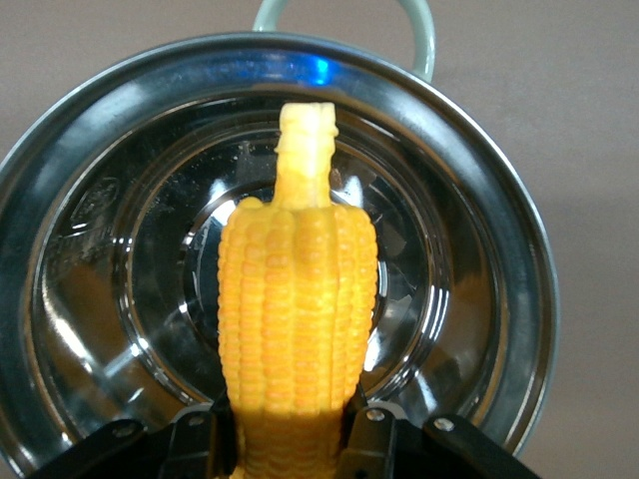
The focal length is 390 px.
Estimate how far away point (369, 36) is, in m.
0.26
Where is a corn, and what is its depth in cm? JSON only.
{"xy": [297, 328], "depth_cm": 11.0}
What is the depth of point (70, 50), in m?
0.26
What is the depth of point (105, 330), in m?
0.19
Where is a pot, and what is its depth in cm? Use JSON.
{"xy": [89, 199], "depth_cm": 16.3}
